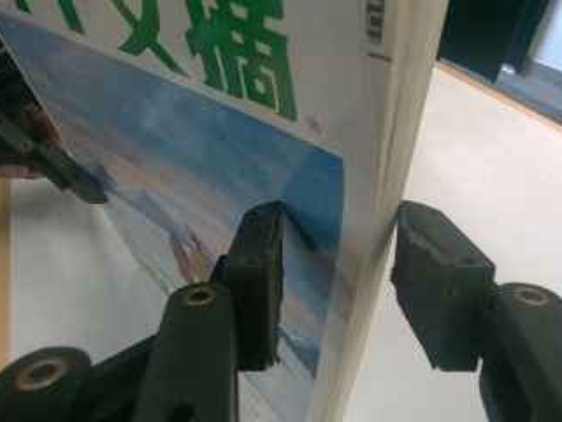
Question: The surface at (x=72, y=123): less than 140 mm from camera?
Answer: no

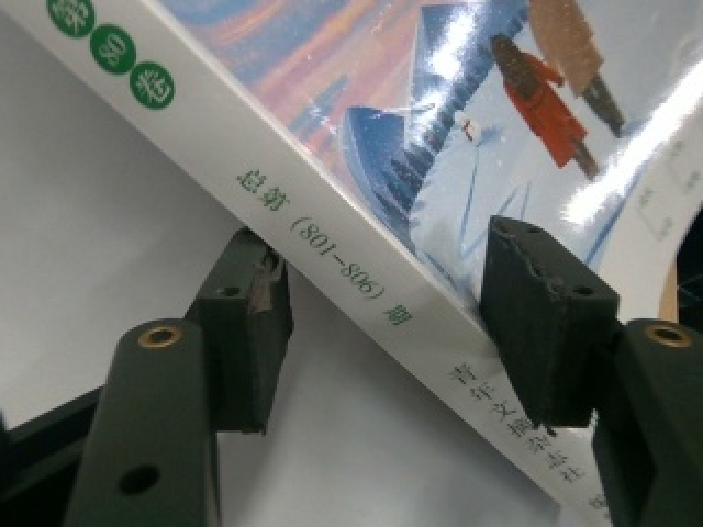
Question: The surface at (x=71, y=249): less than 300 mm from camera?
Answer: yes

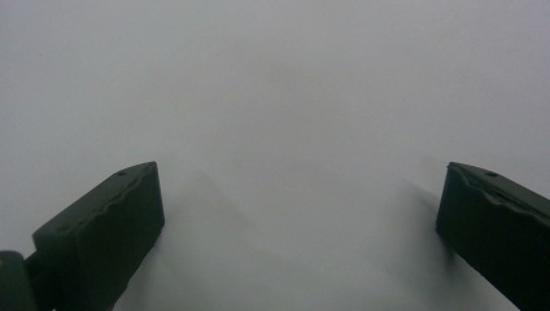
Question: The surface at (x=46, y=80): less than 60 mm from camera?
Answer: no

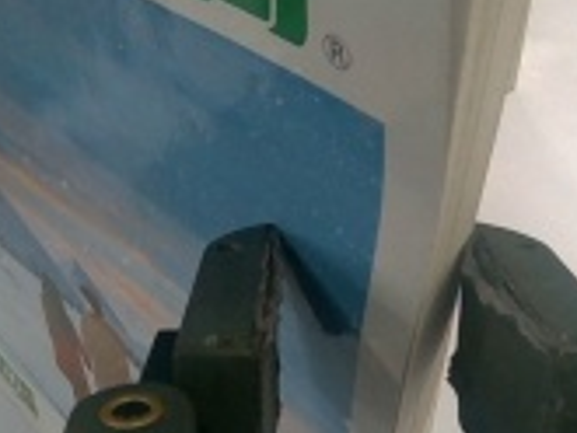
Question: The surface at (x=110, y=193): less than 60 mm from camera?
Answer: no

